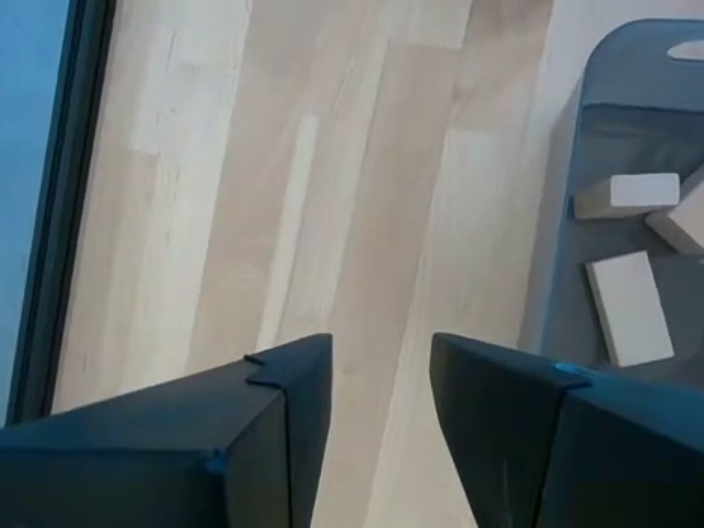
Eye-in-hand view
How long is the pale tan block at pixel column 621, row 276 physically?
0.061 meters
